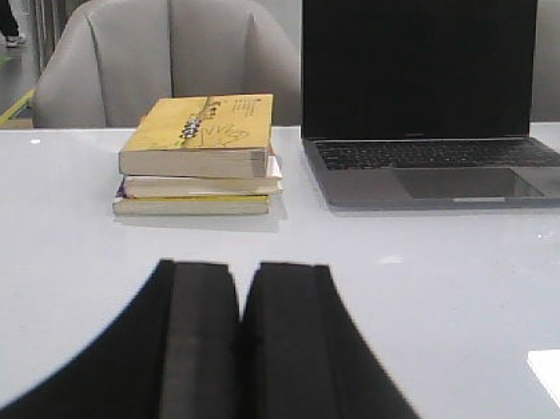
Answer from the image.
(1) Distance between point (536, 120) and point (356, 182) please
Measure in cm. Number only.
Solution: 58.0
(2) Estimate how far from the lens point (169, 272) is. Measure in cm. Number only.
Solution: 11.3
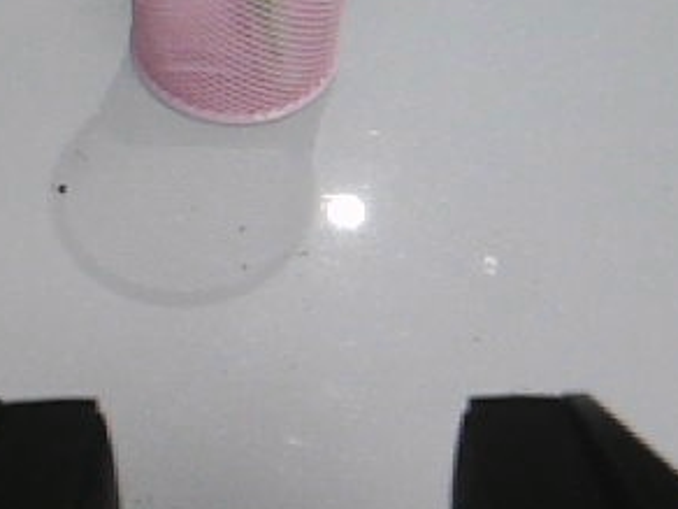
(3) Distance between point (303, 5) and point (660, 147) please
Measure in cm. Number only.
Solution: 14.9
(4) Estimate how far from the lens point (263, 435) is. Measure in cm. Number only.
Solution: 35.7
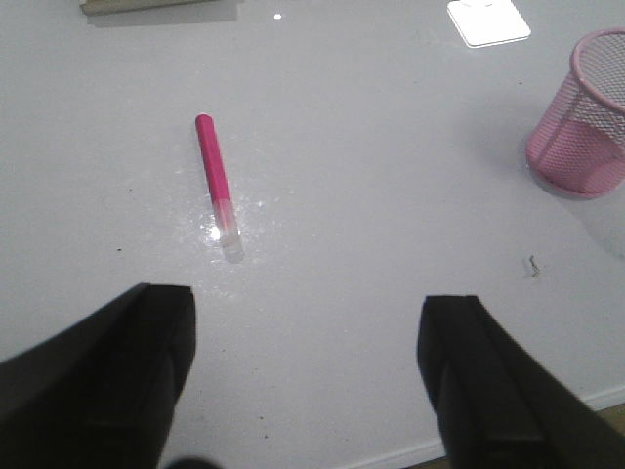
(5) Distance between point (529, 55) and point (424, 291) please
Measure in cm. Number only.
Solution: 28.0
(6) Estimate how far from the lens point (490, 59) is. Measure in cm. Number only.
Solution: 47.3
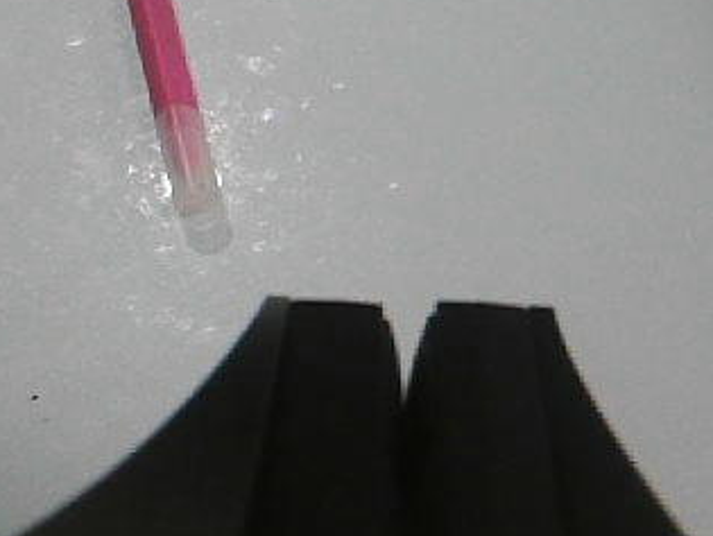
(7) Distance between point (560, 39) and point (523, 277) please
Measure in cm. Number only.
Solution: 9.5
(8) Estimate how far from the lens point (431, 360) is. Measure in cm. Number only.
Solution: 10.5
